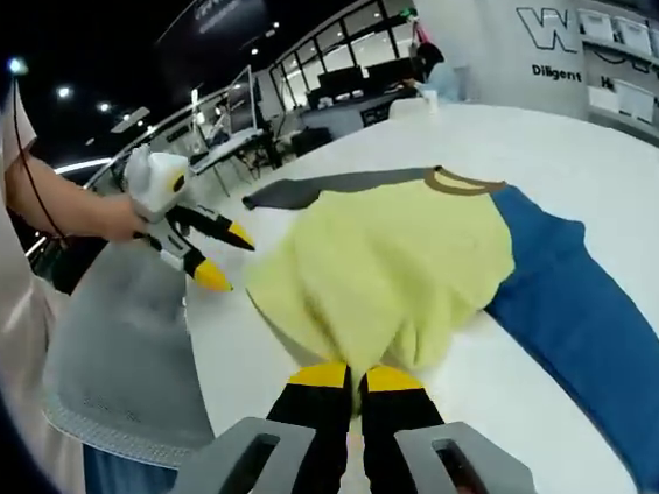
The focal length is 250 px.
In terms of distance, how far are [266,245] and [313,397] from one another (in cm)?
31.9

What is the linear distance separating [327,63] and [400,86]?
9.779ft

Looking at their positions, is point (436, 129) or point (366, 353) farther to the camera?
point (436, 129)

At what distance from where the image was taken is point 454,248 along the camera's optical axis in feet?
0.717

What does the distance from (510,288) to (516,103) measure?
2689 millimetres

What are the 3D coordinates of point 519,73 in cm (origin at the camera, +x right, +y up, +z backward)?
(178.3, 170.7, -139.7)

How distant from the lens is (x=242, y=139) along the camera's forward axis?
0.752 m

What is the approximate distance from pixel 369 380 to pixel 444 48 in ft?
9.806

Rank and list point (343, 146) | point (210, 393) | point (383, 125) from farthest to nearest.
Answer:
point (383, 125) > point (343, 146) > point (210, 393)

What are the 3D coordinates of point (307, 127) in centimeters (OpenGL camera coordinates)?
(-29.6, 147.9, -281.2)

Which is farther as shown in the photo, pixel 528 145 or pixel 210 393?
pixel 528 145

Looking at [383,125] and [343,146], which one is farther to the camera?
[383,125]

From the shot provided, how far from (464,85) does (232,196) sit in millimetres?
2129

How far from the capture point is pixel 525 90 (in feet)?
4.783

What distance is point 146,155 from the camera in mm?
212

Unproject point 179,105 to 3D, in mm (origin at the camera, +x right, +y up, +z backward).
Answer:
(-3624, 3300, -4325)

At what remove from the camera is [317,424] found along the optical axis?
6.1 cm

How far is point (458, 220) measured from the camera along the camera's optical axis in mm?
259

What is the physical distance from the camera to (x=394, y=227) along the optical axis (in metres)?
0.277

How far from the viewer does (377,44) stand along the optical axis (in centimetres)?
301.3

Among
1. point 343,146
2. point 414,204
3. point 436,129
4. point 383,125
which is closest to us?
point 414,204

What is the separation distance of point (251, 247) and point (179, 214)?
113 millimetres

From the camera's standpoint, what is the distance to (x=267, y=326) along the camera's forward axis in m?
0.241
